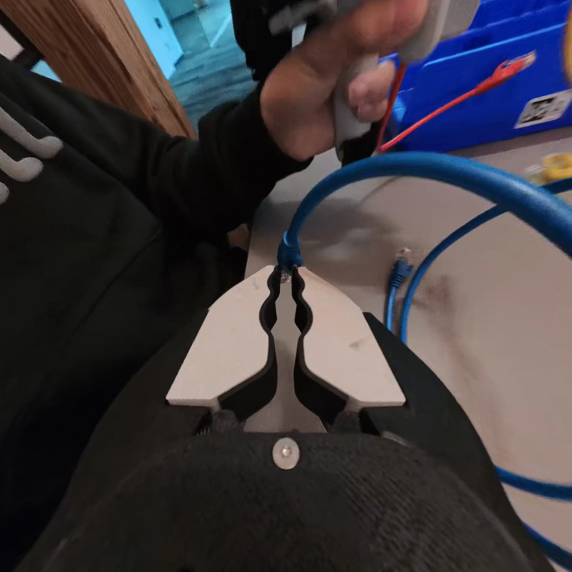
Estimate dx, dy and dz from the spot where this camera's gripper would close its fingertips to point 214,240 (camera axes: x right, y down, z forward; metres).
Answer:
(-0.101, -0.056, 0.196)

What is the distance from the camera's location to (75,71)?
551 millimetres

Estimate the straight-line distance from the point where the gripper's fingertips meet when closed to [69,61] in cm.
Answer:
79.4

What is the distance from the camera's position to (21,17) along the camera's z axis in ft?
1.578

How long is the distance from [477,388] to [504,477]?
0.164 feet

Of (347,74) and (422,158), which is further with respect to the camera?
(347,74)

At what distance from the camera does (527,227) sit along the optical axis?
0.729 feet

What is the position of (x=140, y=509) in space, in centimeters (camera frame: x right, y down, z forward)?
(-2.6, 4.0, 4.3)

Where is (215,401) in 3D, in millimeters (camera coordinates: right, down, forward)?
(-19, 31, 64)

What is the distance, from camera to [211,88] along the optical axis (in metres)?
3.073

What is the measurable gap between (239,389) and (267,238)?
25.2 cm

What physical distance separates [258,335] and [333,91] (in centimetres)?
18.1

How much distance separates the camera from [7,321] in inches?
6.50

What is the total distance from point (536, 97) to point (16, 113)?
0.501 metres

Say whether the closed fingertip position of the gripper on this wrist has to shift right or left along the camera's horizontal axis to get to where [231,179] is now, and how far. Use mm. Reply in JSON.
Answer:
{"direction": "left", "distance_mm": 54}

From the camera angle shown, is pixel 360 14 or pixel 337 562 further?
pixel 360 14

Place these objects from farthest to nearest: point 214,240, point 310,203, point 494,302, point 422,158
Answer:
point 214,240 → point 494,302 → point 310,203 → point 422,158

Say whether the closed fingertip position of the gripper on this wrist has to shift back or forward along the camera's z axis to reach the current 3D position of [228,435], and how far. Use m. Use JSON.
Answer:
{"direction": "back", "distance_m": 0.092}

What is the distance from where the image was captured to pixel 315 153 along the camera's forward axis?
20.7cm

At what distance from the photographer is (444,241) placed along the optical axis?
202 mm

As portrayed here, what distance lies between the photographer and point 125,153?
29.4 cm

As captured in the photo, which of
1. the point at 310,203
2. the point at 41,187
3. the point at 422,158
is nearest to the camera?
the point at 422,158

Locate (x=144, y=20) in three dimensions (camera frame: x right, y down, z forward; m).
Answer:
(-2.041, -3.814, 3.451)

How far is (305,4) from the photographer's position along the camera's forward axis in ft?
0.439

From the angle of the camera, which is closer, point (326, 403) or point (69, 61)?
point (326, 403)

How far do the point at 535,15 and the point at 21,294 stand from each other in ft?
2.147

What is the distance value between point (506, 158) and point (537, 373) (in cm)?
24.3
